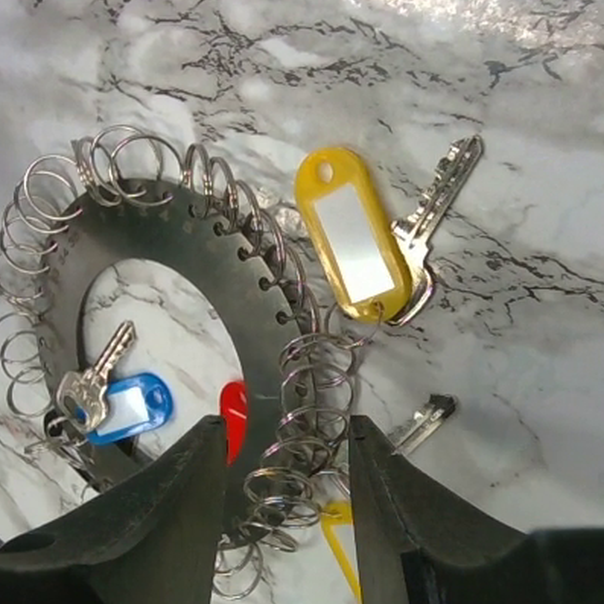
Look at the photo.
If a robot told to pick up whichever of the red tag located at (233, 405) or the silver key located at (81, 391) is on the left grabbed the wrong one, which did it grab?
the red tag
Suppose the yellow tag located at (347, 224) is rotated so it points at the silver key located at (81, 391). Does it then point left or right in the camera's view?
left
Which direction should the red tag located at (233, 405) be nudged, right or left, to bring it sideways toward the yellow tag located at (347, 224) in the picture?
right
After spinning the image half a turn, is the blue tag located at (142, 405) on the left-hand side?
no
